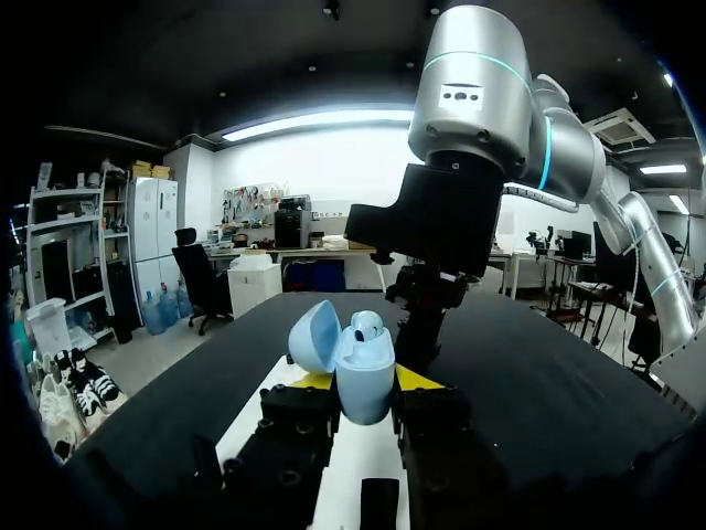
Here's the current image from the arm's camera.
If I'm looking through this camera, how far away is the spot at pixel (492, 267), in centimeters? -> 250.1
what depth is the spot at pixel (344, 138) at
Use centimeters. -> 280.9
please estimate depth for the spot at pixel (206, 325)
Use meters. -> 2.149
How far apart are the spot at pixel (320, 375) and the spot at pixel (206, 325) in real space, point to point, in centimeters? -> 279.6
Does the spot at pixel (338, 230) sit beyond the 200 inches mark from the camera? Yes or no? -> no
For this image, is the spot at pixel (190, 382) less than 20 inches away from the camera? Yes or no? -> yes
